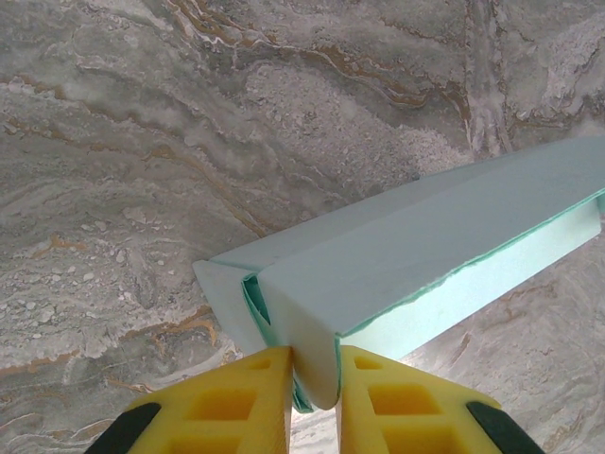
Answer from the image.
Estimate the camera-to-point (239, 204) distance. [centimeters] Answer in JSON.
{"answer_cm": 20.0}
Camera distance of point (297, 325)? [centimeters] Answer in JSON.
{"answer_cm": 9.8}
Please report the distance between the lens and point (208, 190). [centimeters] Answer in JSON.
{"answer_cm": 19.3}
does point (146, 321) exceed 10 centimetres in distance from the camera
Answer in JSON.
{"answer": true}
